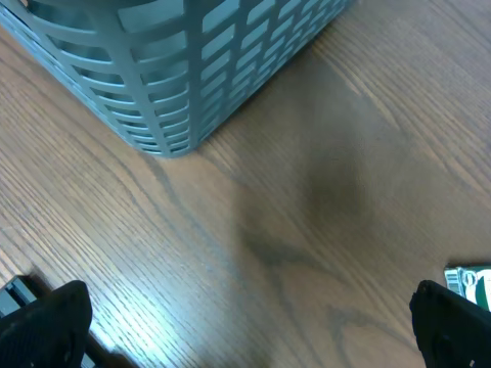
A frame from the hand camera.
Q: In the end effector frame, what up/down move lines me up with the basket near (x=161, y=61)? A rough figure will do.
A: Up by 5 centimeters
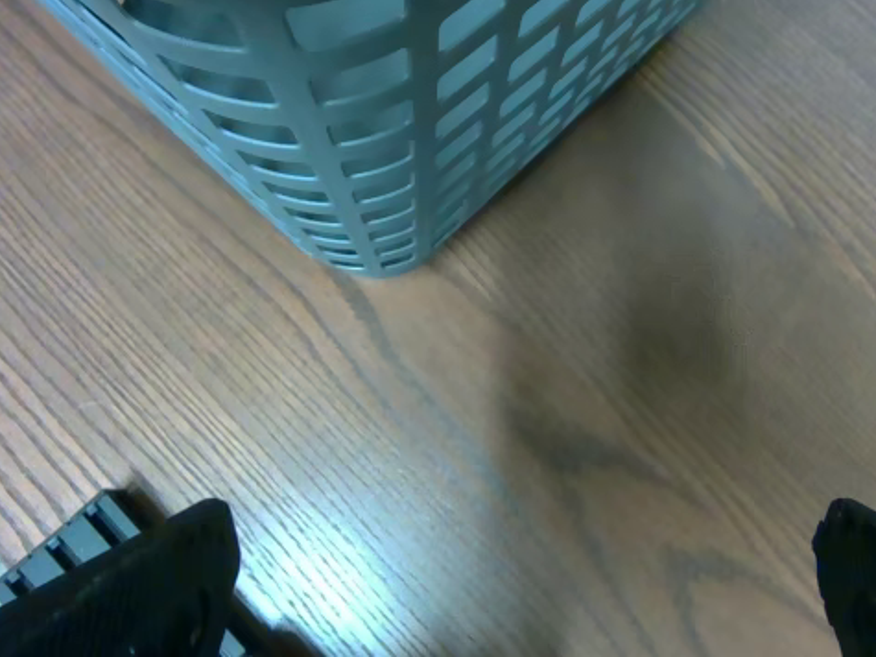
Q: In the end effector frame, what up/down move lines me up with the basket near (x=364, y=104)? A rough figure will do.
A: Up by 5 centimeters
